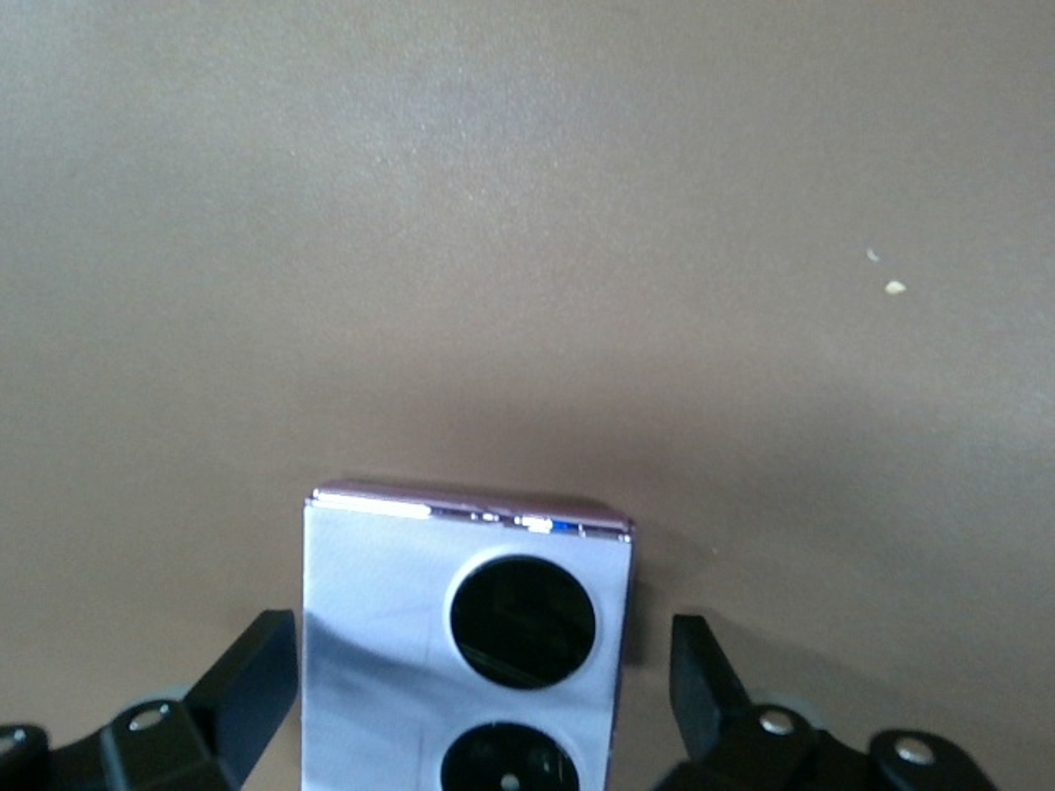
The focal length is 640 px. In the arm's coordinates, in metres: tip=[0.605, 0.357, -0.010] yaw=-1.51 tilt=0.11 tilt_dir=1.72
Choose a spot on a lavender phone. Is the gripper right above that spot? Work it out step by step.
Lavender phone: pixel (467, 643)
Going straight down, the gripper lands at: (489, 630)
Error right in the image ≈ -0.001 m
Error up in the image ≈ 0.008 m (measured parallel to the ground, though from here the point appears below the landing spot)
Image right, in the arm's axes = (cos(yaw), sin(yaw)) = (cos(-1.51), sin(-1.51)) = (0.061, -0.998)
Image up, in the arm's axes = (-sin(yaw), cos(yaw)) = (0.998, 0.061)
Move = error right × image right + error up × image up = -0.001 × (0.061, -0.998) + 0.008 × (0.998, 0.061) = (0.008, 0.001) m
Target = tip + move = (0.605, 0.357) + (0.008, 0.001) = (0.613, 0.358) m
Distance to move = √(0.008² + 0.001²) = 0.008 m
Lined up (within 0.02 m)? 0.008 < 0.02, so yes
